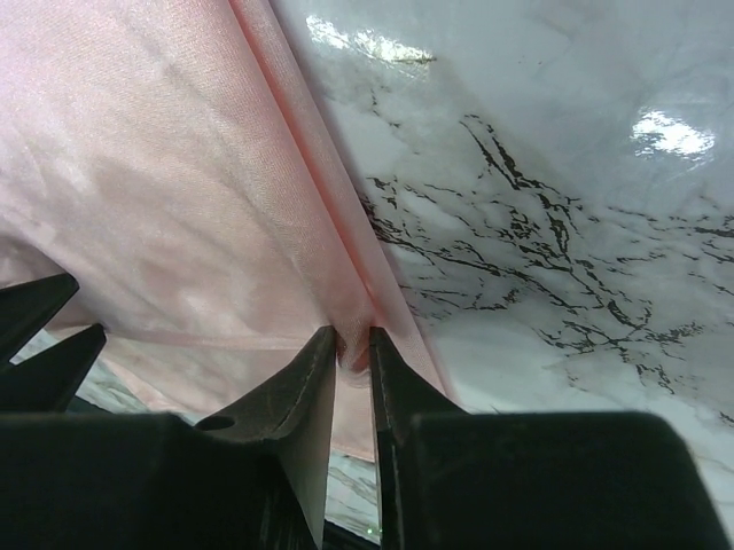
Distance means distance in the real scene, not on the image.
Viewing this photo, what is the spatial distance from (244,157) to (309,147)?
0.020 meters

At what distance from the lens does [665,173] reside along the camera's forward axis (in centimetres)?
8.8

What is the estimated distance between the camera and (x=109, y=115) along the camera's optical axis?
0.138m

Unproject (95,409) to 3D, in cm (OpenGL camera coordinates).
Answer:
(-25.9, -12.5, -42.1)

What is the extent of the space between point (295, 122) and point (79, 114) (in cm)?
8.2

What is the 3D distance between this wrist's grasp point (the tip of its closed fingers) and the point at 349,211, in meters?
0.045

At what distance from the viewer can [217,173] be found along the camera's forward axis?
135 millimetres

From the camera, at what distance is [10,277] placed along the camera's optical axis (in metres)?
0.240

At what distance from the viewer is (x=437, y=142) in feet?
0.337

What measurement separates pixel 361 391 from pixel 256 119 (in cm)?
12.0

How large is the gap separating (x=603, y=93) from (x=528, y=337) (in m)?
0.074

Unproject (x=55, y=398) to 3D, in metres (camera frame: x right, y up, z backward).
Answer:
(-0.158, -0.061, -0.223)

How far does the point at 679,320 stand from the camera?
11.0cm

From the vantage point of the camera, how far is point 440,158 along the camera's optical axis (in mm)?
105

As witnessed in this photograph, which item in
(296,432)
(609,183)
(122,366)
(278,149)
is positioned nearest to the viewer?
(296,432)

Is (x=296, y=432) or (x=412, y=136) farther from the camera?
(x=412, y=136)

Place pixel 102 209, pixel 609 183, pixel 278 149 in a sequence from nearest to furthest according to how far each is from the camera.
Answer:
pixel 609 183, pixel 278 149, pixel 102 209

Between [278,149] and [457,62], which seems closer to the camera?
[457,62]

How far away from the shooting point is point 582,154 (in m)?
0.092

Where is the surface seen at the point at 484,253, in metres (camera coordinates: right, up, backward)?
(0.030, 0.006, -0.119)

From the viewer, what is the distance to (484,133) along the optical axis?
0.097 m

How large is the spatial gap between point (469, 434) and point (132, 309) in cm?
22.9

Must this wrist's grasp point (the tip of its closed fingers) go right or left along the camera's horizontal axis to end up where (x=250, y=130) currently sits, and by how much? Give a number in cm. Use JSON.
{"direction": "left", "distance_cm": 2.4}

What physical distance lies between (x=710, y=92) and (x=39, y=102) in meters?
0.183

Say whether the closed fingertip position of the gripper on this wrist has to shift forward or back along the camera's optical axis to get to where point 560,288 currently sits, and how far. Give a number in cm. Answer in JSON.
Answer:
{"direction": "back", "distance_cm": 3.1}

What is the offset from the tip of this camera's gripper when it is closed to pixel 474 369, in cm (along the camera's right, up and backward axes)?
(4.2, -1.2, -0.6)
